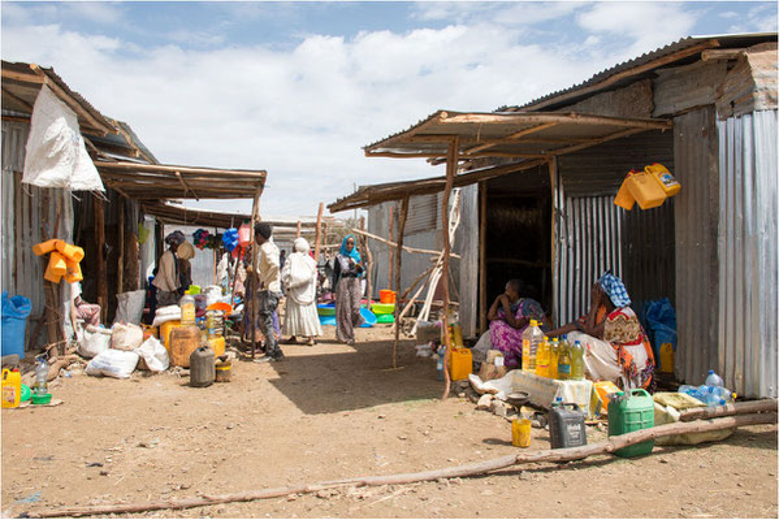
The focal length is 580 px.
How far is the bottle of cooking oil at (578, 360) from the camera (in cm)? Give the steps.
Opposite edges: (577, 340), (577, 379)
Actual size ≈ 37.0 cm
Apparent size = 379 - 340 = 39 px
Depth = focal length × actual size / apparent size = 580 × 37.0 / 39 = 550.3 cm
